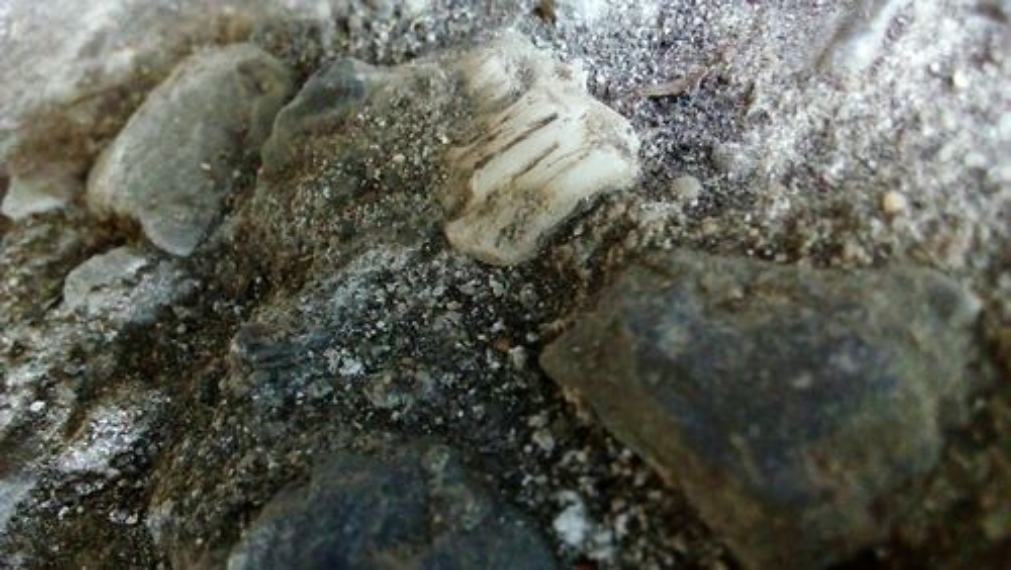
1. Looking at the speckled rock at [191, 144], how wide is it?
1.4 cm.
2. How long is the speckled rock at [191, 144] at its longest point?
2.7 cm.
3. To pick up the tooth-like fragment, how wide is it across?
1.8 cm.
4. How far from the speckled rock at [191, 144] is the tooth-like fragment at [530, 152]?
4.8 cm.
